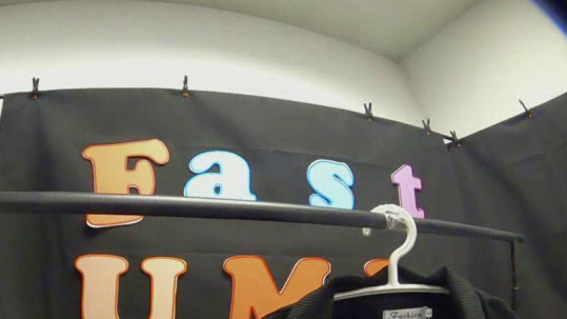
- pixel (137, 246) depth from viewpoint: 82.8 centimeters
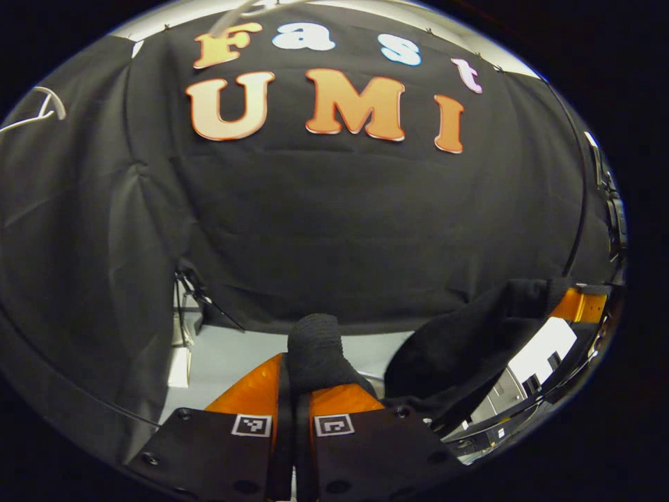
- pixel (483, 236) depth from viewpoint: 94.7 centimeters
